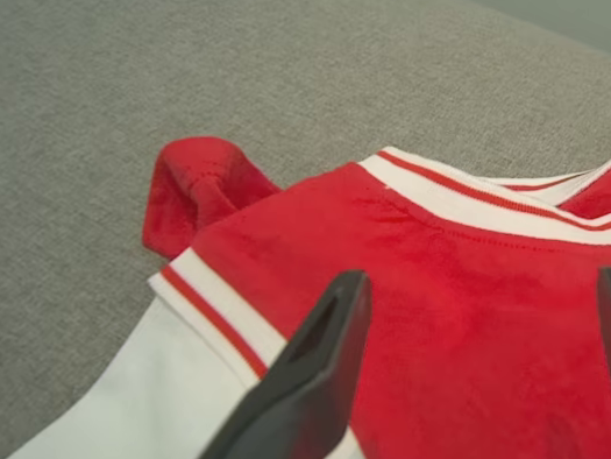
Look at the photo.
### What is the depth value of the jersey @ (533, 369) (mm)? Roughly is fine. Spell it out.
One hundred fifty-five millimetres.

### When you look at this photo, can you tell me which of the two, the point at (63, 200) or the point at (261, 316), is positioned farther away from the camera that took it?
The point at (63, 200).

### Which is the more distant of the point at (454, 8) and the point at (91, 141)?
The point at (454, 8).

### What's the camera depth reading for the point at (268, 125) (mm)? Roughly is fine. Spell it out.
Two hundred fifty-six millimetres.

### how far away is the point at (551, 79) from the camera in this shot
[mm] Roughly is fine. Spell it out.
Two hundred seventy-one millimetres.

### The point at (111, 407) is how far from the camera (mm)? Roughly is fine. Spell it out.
One hundred seventy-four millimetres.

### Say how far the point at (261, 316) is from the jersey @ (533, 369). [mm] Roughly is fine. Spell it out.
Eighty-two millimetres.

